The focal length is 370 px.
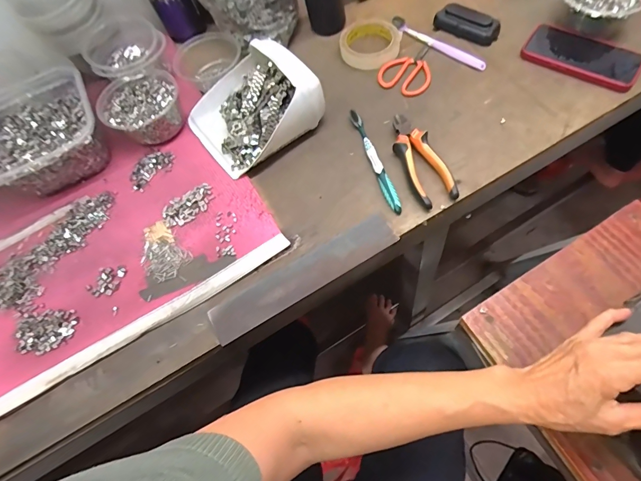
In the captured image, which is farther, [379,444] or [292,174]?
[292,174]

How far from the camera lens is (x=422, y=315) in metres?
0.980

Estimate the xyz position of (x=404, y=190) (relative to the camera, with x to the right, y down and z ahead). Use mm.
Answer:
(116, -69, 491)

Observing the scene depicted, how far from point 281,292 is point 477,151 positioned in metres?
0.326

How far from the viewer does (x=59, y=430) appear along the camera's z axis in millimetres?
443

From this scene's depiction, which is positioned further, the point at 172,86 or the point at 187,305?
the point at 172,86

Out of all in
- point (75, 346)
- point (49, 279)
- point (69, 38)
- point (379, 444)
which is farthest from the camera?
point (69, 38)

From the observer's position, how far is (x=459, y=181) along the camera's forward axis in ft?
1.567

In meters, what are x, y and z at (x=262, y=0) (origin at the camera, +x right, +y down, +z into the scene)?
(-0.085, -0.364, 0.568)

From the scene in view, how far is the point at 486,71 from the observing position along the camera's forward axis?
54.9 centimetres

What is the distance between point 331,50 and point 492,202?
0.875m

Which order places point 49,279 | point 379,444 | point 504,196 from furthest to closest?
point 504,196 → point 49,279 → point 379,444

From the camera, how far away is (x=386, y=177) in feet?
1.607

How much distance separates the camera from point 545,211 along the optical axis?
3.448ft

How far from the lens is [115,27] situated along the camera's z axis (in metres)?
0.637

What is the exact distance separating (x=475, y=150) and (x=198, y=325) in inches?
16.93

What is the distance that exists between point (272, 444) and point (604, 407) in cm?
27.2

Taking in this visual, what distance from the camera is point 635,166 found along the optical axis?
0.928 m

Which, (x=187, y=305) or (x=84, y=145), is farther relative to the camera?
(x=84, y=145)

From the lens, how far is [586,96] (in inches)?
19.51

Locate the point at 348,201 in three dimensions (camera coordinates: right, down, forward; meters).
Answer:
(0.039, -0.053, 0.494)

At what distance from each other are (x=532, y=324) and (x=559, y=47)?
1.553ft

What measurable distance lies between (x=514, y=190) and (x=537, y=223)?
195mm
